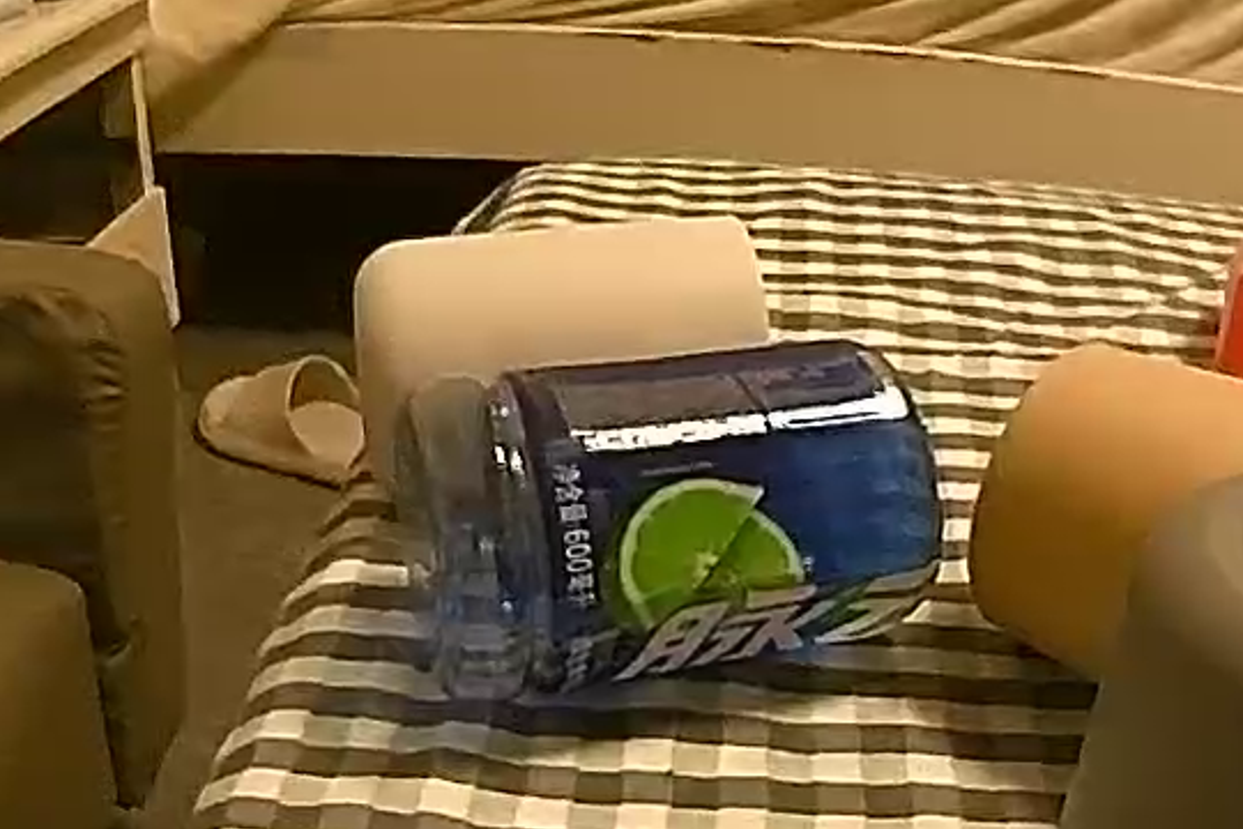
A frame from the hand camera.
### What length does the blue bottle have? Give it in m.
0.110

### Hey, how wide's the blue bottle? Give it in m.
0.067

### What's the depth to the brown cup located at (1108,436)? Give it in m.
0.291

